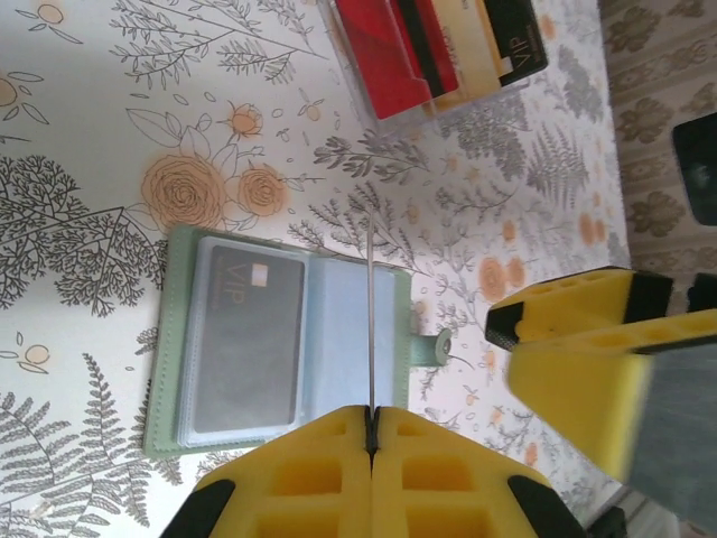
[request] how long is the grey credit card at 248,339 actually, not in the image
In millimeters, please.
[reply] My estimate is 86 millimeters.
